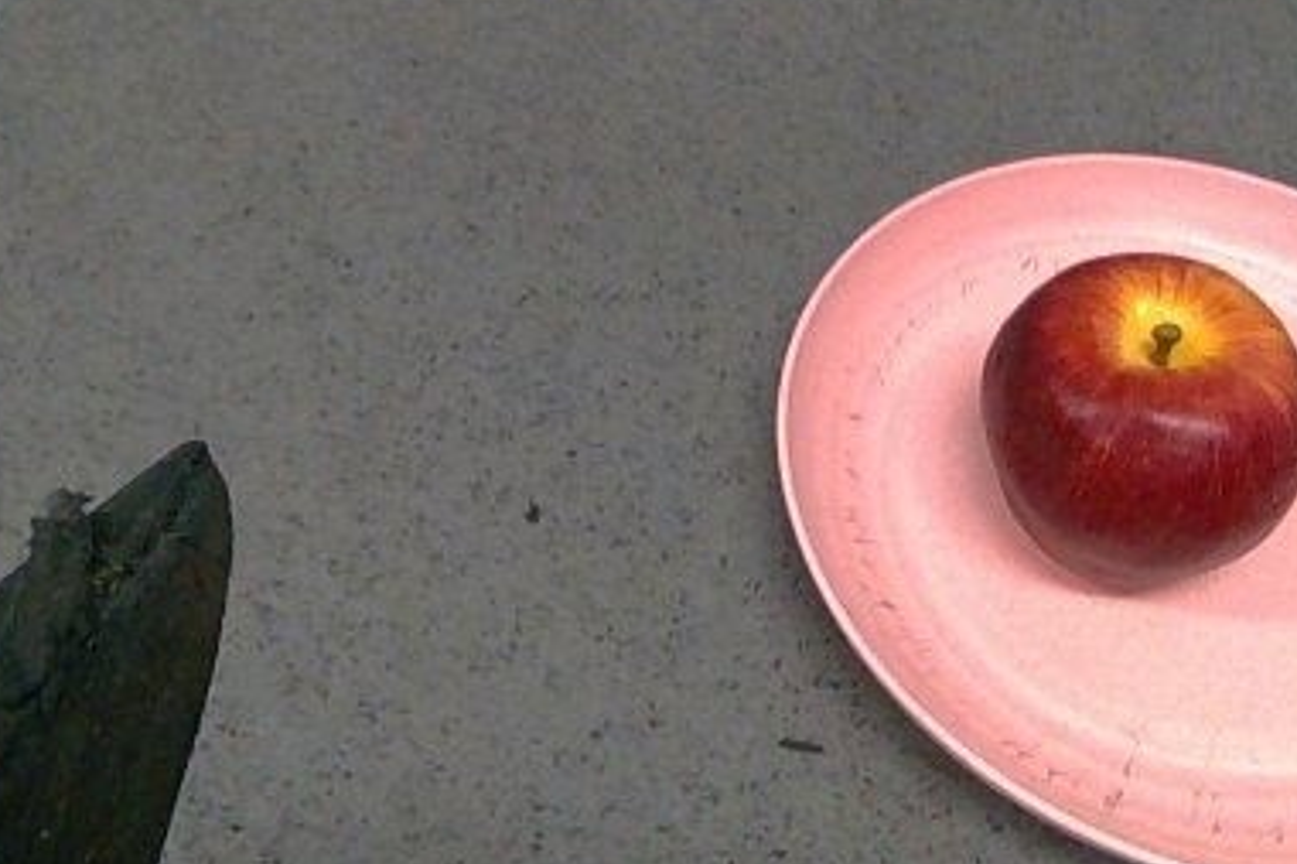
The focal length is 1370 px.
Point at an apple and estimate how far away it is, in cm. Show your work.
Position in the image: (1151, 418)
Edge pixels: (1096, 256), (1201, 571)
Apparent size = sqrt((1201 - 1096)**2 + (571 - 256)**2) = 332 px
Physical size ~ 8.0 cm
Depth = focal length * physical size / apparent size = 1370 * 8.0 / 332 = 33.0 cm
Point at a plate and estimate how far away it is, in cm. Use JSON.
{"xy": [933, 578], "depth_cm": 35.8}
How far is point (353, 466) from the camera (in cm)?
38.9
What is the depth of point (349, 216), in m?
0.461
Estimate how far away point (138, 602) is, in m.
0.083
